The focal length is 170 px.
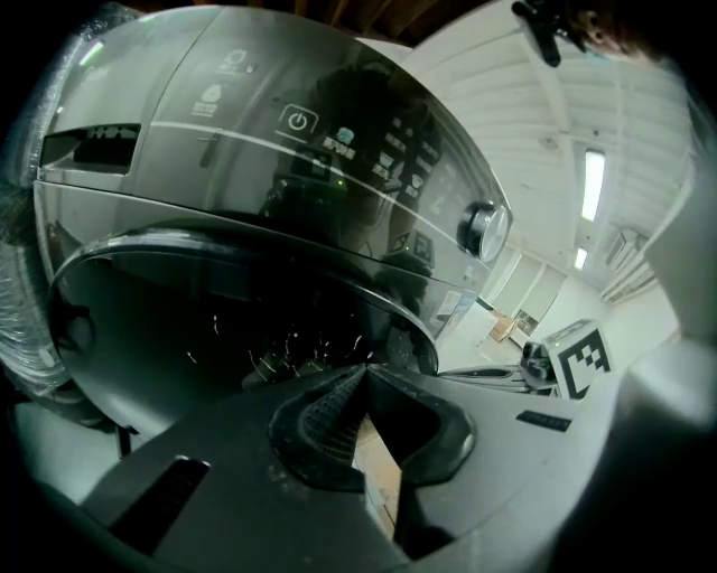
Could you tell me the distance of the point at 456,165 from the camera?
109 millimetres

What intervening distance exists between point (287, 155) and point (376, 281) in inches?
3.95

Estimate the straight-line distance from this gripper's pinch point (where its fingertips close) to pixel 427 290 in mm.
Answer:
91

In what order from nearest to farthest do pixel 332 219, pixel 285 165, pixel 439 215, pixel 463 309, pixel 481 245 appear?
pixel 285 165 < pixel 332 219 < pixel 439 215 < pixel 481 245 < pixel 463 309

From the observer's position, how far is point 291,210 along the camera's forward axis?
8.4 centimetres

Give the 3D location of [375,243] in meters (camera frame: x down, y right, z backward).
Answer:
(-0.028, 0.010, -0.114)

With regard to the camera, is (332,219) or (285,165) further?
(332,219)

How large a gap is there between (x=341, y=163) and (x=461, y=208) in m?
0.112

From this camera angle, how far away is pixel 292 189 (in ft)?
0.259

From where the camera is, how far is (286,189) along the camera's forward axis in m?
0.078

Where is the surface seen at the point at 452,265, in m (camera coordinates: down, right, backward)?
(-0.019, 0.093, -0.163)

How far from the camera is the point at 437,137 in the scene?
92 mm

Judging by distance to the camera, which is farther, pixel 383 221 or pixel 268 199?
pixel 383 221

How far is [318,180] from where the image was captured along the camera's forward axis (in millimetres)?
82

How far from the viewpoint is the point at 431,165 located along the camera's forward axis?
101 millimetres

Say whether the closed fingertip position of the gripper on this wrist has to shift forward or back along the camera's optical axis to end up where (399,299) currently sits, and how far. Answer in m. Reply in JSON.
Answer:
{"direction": "forward", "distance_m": 0.040}

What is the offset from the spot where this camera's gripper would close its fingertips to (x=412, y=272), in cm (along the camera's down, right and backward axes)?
(-6.4, 3.6, -3.1)

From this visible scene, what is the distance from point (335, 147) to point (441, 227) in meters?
0.103

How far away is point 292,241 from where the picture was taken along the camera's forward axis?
3.62 inches

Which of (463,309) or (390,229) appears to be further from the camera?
(463,309)

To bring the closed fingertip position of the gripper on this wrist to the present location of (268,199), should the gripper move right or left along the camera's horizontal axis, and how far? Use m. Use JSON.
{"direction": "left", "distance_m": 0.057}

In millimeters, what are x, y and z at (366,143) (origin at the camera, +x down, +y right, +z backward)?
(-81, 3, -80)

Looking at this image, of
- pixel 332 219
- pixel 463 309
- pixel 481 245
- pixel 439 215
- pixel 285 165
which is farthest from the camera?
pixel 463 309

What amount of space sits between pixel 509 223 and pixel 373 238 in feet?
0.749

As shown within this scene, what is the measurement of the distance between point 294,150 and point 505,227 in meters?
0.218

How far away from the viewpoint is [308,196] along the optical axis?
0.084 meters

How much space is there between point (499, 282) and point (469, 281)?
251.36 inches
